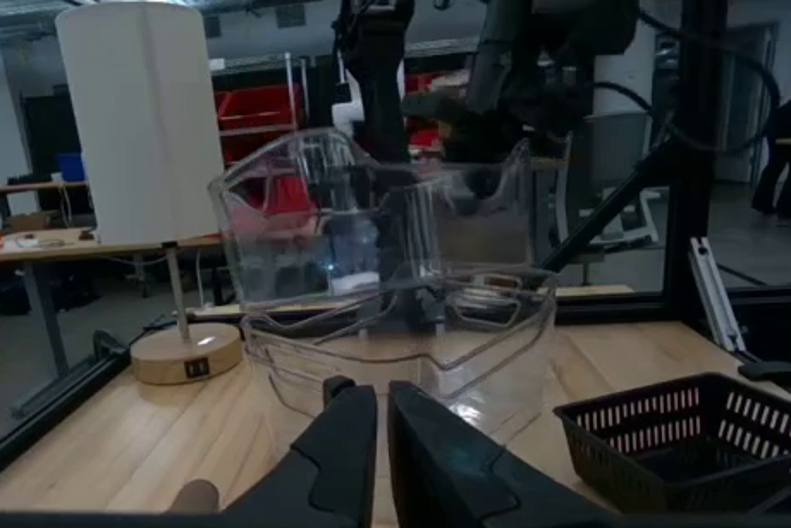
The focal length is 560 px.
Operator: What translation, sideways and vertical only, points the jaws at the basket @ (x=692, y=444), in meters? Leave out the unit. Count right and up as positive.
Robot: (+0.276, -0.198)
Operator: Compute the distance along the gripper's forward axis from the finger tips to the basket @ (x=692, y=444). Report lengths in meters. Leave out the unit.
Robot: 0.292
